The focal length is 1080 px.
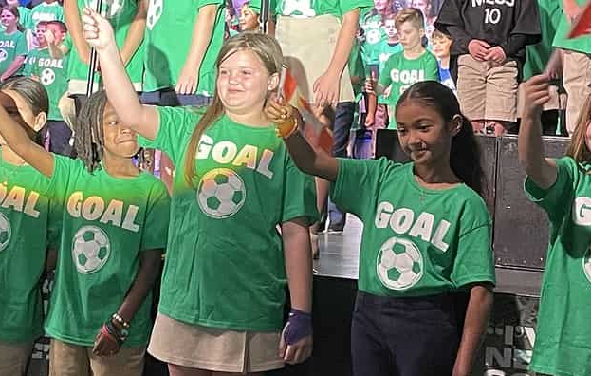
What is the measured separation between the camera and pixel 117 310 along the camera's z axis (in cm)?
309

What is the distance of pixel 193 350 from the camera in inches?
113

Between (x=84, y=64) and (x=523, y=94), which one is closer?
(x=523, y=94)

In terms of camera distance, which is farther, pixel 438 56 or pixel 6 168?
pixel 438 56

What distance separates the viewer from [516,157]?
3173 mm

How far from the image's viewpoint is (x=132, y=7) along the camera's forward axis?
3791 millimetres

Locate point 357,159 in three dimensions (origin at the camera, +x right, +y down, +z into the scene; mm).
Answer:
(169, -78, 2985)

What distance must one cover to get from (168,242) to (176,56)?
34.8 inches

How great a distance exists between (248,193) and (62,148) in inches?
55.7

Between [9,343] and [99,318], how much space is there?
1.09 ft

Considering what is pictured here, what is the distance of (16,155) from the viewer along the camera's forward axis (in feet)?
10.9

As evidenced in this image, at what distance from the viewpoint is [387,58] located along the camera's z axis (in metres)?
6.87

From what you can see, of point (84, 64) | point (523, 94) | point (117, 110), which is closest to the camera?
point (523, 94)

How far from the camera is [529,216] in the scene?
3.17m

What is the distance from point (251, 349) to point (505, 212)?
34.4 inches

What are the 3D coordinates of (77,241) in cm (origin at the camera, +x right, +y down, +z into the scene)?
(-64, 16, 314)

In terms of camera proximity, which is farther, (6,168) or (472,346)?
(6,168)

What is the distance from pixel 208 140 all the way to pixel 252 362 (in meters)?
0.62

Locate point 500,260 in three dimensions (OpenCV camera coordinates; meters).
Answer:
(0.60, 0.21, 3.20)

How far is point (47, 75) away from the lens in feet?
21.8

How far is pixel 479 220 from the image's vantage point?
280 cm

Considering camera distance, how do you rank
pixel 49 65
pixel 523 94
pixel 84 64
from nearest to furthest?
pixel 523 94 < pixel 84 64 < pixel 49 65

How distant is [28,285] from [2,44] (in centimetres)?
553
